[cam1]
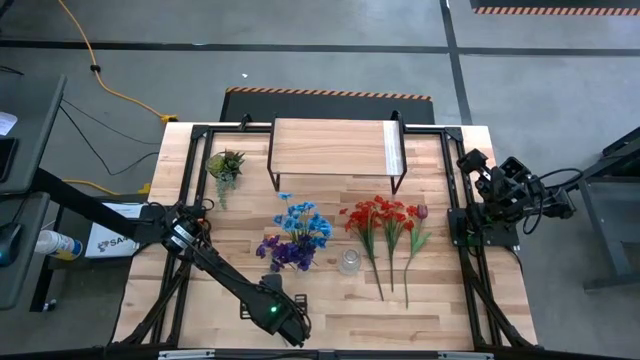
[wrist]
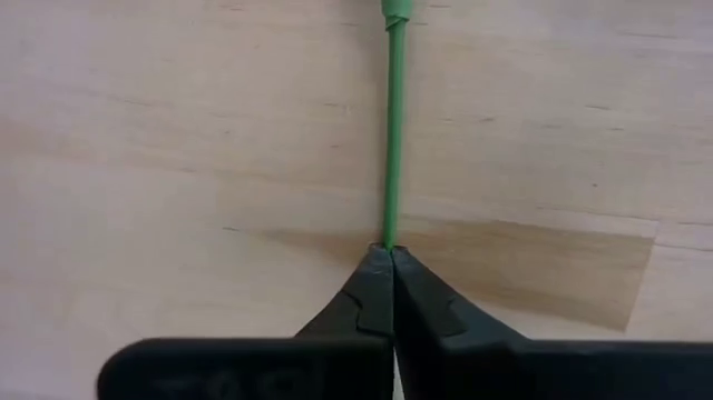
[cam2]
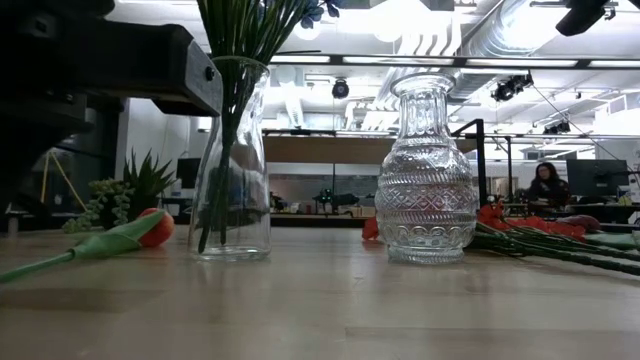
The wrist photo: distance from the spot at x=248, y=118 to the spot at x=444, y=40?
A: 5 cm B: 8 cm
A: 5 cm
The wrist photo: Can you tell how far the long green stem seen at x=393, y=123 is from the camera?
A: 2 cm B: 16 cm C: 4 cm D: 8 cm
D: 8 cm
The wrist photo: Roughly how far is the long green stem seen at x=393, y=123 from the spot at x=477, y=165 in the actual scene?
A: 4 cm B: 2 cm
B: 2 cm
